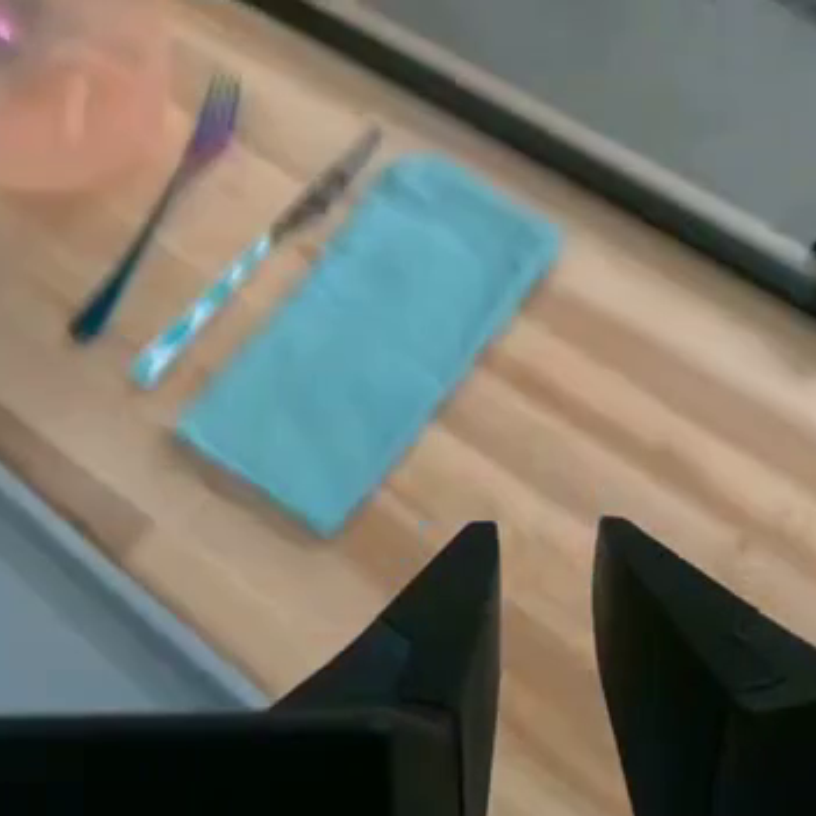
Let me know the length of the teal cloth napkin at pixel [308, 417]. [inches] 9.2
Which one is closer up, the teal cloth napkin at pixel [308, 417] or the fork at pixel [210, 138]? teal cloth napkin
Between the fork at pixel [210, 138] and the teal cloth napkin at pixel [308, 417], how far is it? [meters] 0.220
